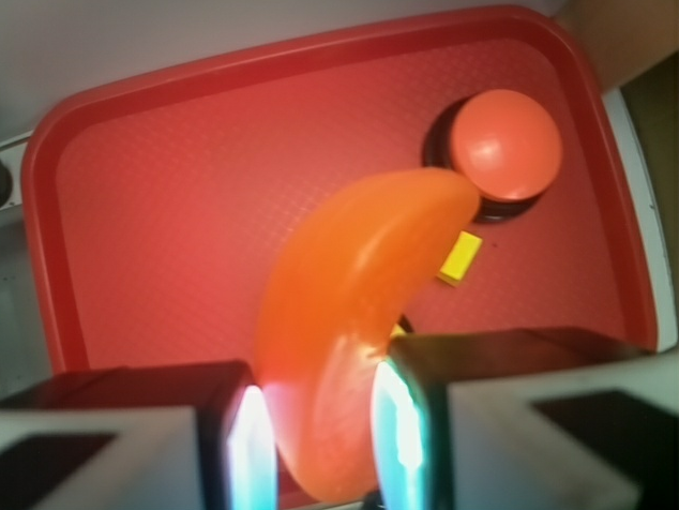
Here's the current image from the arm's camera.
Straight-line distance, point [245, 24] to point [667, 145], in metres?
0.315
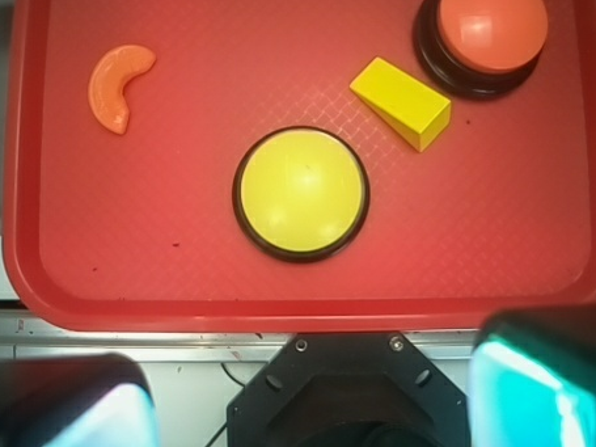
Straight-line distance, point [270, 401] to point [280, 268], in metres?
0.082
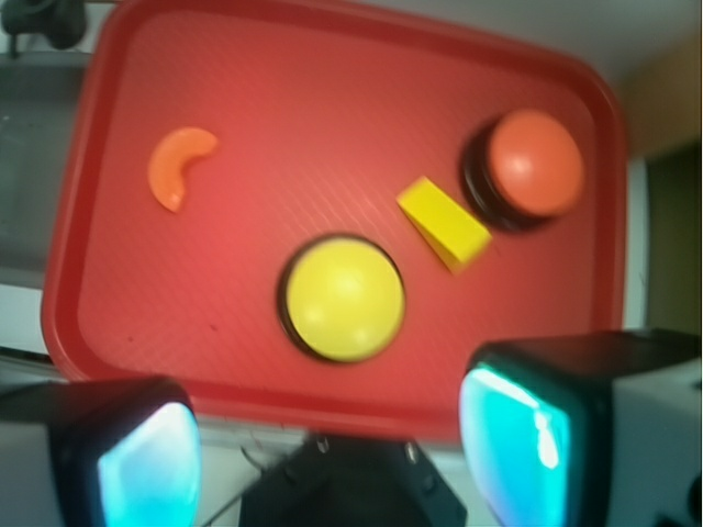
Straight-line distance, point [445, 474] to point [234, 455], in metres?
0.149
